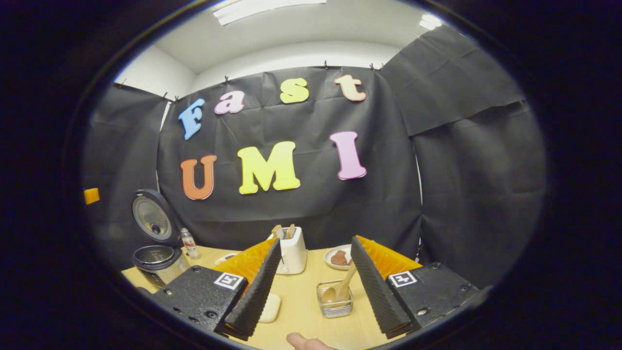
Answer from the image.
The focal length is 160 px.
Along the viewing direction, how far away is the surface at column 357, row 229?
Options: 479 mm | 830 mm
830 mm
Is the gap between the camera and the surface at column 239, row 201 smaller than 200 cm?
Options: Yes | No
Yes
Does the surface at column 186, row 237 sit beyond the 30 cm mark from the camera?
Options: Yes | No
Yes
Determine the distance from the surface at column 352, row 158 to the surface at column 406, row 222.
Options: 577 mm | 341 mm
577 mm
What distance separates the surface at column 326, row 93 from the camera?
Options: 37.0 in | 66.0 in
37.0 in
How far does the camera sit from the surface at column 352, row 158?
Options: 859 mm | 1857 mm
859 mm
